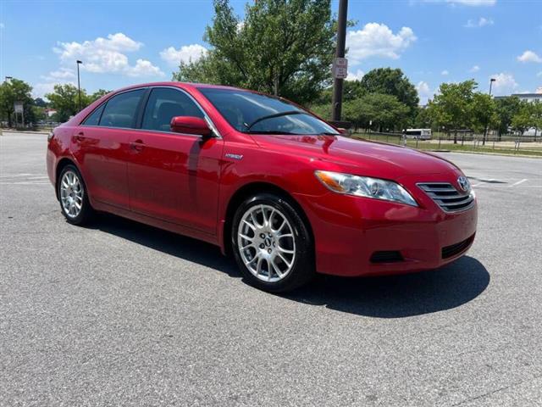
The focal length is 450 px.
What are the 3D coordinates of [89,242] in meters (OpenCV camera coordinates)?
(-1.90, 0.41, 4.70)

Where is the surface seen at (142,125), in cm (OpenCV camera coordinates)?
(-126, -77, 443)

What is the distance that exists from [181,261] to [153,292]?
0.78 m

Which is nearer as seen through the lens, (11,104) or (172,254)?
(172,254)

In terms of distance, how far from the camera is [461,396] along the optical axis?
2174mm

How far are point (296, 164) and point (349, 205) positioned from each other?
49 cm

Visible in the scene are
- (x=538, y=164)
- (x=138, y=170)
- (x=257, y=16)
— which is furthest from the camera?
(x=257, y=16)

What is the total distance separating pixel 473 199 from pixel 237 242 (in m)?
1.94

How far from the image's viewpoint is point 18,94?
63062mm

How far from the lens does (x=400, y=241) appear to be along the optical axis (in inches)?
118

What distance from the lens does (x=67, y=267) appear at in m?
3.92

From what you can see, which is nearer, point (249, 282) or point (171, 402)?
point (171, 402)

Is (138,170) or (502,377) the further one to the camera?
(138,170)

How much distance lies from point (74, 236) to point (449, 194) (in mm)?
3827

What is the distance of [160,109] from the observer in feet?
14.3

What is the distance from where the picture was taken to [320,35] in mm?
23500

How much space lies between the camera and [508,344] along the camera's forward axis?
270 cm

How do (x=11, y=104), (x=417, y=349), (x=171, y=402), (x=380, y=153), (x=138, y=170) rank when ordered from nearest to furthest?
(x=171, y=402), (x=417, y=349), (x=380, y=153), (x=138, y=170), (x=11, y=104)

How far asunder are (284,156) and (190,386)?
5.55 feet

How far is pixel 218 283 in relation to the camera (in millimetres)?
3627

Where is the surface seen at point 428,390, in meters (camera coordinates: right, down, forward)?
(0.78, 0.92, 2.22)

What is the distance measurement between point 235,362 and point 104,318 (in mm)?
1031

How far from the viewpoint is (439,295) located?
3.45 metres
